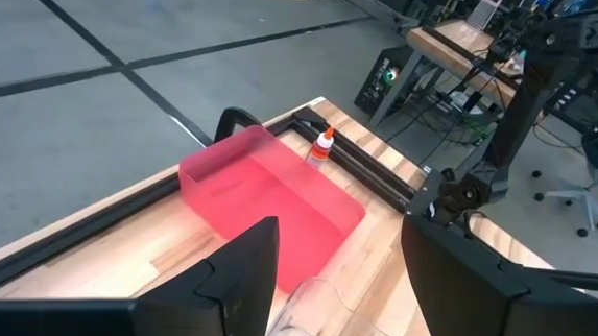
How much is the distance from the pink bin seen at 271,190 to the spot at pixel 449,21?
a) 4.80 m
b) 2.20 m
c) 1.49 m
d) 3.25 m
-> b)
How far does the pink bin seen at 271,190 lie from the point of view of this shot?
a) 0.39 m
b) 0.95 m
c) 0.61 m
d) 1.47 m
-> c)
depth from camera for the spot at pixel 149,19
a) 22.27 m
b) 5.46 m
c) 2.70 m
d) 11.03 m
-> c)
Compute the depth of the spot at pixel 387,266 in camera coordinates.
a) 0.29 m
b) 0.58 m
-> b)
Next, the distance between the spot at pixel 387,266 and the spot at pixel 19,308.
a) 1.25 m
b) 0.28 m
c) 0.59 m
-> c)
